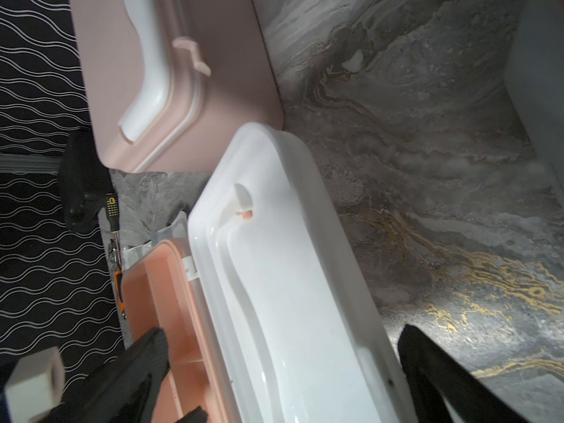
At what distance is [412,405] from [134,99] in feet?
0.809

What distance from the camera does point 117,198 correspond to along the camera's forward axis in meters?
0.614

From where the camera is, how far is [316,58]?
259 millimetres

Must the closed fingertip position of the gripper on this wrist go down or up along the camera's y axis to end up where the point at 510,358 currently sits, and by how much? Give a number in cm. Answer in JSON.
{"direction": "down", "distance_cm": 5.7}

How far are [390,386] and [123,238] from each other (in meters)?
0.676

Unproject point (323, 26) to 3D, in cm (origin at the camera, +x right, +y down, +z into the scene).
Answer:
(4.5, -18.6, 25.1)

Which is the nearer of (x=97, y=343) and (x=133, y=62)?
(x=133, y=62)

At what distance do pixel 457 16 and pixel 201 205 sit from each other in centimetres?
25.2

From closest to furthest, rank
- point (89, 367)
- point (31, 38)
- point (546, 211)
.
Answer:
point (546, 211) → point (31, 38) → point (89, 367)

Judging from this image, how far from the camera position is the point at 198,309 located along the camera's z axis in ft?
0.711

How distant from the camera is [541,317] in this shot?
170 millimetres

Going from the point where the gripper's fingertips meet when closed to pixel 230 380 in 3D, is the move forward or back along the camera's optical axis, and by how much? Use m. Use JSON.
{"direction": "forward", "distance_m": 0.109}

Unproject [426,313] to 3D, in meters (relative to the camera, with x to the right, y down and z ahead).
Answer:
(0.132, 0.086, 0.215)

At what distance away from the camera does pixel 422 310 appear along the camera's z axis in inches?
8.53

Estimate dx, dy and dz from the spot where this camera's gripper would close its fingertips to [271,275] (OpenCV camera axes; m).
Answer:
(-0.010, -0.008, 0.067)

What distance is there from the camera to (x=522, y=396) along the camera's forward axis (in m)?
0.181

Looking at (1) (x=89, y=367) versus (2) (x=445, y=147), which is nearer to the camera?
(2) (x=445, y=147)

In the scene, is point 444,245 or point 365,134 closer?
point 444,245

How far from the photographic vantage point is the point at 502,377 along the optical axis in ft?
0.614

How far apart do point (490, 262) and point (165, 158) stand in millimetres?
310

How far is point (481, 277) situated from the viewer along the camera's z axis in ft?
0.620

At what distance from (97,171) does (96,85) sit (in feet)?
1.621

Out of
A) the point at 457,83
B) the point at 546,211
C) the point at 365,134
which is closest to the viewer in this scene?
the point at 546,211

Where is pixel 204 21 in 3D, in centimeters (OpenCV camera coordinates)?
(-6.8, -15.7, 20.8)

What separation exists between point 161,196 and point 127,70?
31.9cm

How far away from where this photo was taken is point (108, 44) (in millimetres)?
211

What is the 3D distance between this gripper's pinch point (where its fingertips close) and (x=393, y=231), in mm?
169
